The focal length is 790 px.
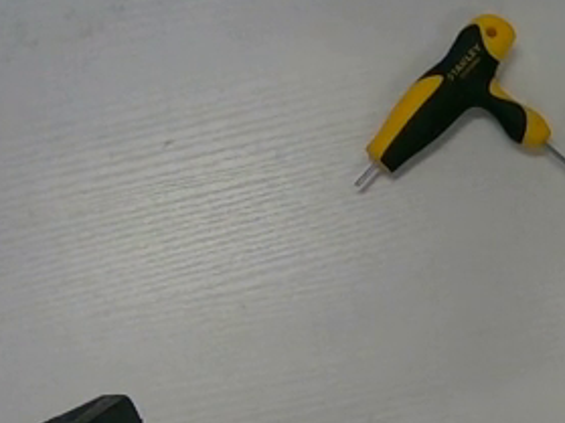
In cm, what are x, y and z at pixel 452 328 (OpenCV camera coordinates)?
(6.7, 4.6, 30.3)

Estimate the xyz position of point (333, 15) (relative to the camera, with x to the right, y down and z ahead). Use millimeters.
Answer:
(22, -81, 344)

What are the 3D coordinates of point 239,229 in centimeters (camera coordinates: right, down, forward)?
(-1.6, 0.8, 32.4)

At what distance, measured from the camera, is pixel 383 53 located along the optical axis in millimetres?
337

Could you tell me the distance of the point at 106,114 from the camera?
0.343m

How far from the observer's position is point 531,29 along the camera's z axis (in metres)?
0.332

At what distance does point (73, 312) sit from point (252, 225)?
0.255 ft

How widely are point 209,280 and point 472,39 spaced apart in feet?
0.463

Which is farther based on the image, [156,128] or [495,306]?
[156,128]

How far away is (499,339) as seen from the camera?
30.0cm

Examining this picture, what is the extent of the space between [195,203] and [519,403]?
151 millimetres

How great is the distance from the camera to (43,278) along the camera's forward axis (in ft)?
1.075

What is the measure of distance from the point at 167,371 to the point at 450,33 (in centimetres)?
18.0

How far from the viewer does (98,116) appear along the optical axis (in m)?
0.343

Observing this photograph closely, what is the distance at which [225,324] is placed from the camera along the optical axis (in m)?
0.314

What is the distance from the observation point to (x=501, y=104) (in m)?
0.314

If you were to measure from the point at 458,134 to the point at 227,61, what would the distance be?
99 mm

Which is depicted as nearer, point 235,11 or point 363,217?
point 363,217

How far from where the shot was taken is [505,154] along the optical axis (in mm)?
319

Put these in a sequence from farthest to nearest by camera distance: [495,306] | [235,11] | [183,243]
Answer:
1. [235,11]
2. [183,243]
3. [495,306]

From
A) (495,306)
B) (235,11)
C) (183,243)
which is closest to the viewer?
(495,306)
